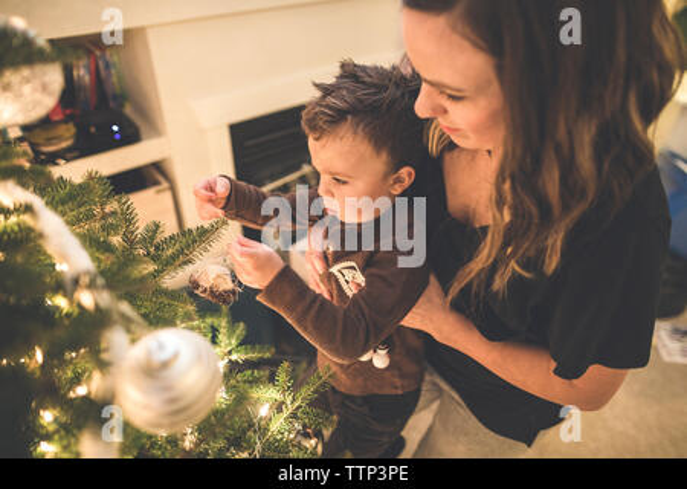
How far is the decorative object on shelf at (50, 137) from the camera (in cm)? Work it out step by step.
Opposite edges: (25, 138), (76, 128)
Physical size ≈ 19.2 cm
Size in the image = √((76 − 25)² + (138 − 128)²) = 52 px
Focal length ≈ 410 px
Depth = focal length × physical size / size in the image = 410 × 19.2 / 52 = 151.4 cm
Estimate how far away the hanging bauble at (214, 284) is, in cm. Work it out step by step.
Opposite edges: (188, 284), (238, 284)
Physical size ≈ 9.2 cm
Size in the image = 238 − 188 = 50 px
Depth = focal length × physical size / size in the image = 410 × 9.2 / 50 = 75.4 cm
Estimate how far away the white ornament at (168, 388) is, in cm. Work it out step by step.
Opposite edges: (114, 382), (222, 382)
Physical size ≈ 7.8 cm
Size in the image = 222 − 114 = 108 px
Depth = focal length × physical size / size in the image = 410 × 7.8 / 108 = 29.6 cm
